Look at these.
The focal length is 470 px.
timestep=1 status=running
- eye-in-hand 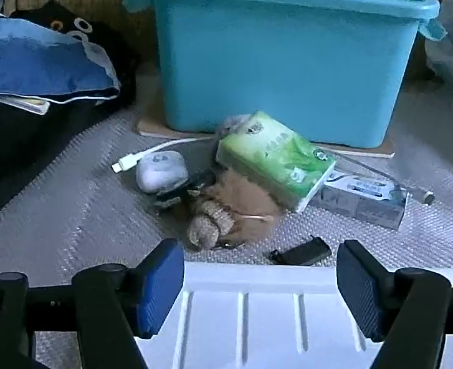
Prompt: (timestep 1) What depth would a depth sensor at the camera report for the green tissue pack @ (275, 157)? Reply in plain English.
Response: Looking through the camera, the green tissue pack @ (275, 157) is about 13 inches away.

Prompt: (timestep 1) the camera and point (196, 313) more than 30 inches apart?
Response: no

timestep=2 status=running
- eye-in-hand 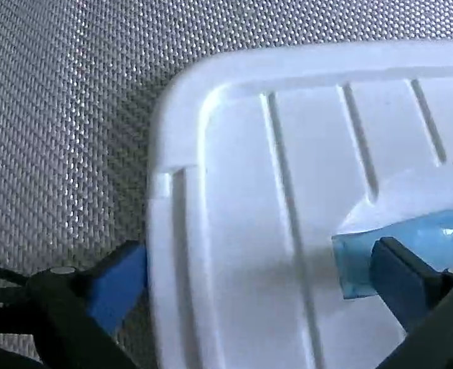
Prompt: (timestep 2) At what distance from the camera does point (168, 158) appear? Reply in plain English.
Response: Seen from the camera, point (168, 158) lies at a depth of 7 inches.

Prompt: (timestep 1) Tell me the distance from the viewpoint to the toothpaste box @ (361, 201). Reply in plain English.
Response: The distance between the lens and the toothpaste box @ (361, 201) is 14 inches.

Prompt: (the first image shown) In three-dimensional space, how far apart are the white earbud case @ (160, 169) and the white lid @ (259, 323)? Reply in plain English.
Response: Between the white earbud case @ (160, 169) and the white lid @ (259, 323), the distance is 6 inches.

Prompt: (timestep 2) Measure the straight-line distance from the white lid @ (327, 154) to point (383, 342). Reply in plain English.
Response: Straight-line distance, the white lid @ (327, 154) to point (383, 342): 3 inches.

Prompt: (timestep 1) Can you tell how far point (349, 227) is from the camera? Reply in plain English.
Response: Seen from the camera, point (349, 227) lies at a depth of 14 inches.

